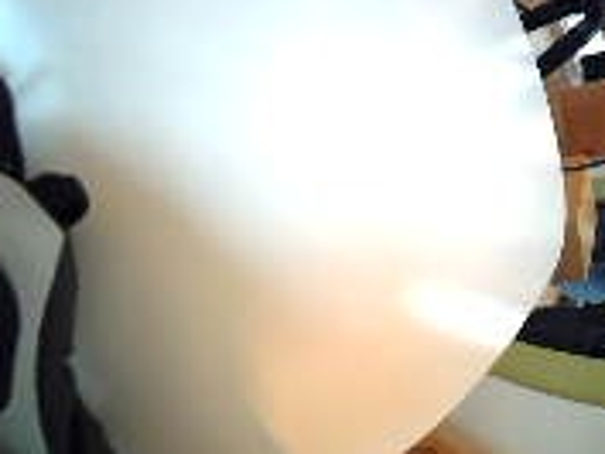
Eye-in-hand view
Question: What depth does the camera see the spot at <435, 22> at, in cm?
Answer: 7.8

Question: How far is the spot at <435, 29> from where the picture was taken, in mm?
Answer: 78

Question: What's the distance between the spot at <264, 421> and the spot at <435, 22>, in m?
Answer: 0.158

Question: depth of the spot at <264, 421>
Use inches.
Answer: 2.5

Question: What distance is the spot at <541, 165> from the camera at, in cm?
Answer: 13.8

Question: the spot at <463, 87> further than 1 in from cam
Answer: yes

